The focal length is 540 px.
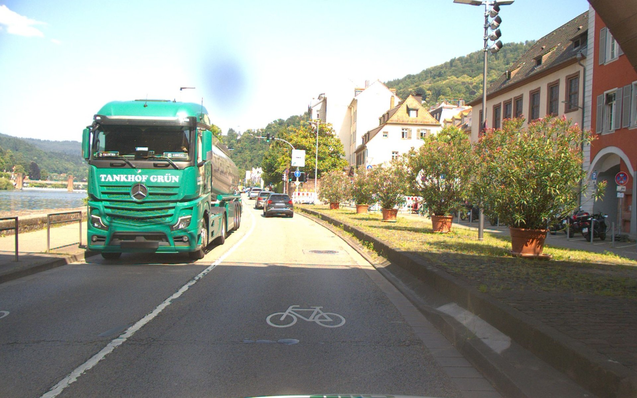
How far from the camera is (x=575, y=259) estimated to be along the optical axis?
1127 cm

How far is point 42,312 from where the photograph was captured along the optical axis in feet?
23.9

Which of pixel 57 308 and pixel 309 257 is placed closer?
pixel 57 308

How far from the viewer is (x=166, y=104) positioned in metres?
12.7

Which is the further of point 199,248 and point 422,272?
point 199,248

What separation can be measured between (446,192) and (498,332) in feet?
41.9

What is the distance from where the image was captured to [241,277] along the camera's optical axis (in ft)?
33.5

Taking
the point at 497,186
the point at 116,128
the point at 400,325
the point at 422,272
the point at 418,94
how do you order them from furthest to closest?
the point at 418,94
the point at 116,128
the point at 497,186
the point at 422,272
the point at 400,325

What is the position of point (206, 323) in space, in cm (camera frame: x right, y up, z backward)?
(-143, -148, -653)

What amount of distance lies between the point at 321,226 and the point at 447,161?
990 cm

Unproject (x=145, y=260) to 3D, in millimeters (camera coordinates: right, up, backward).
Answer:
(-4278, -1485, -12834)

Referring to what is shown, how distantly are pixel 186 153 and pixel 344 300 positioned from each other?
21.6 feet

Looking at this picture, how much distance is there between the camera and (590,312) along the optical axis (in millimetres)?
5433

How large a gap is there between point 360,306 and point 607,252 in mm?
8941

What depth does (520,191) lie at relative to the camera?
10.7 m

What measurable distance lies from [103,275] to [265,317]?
5242mm

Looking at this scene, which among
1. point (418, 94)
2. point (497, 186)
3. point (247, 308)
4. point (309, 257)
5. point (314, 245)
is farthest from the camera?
point (418, 94)

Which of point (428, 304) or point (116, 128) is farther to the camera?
point (116, 128)

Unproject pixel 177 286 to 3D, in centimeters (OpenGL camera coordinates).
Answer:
(-253, -149, -924)

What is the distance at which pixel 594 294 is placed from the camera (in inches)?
269

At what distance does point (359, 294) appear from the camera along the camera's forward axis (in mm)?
8585

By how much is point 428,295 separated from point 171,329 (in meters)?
3.85

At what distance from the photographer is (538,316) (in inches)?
202
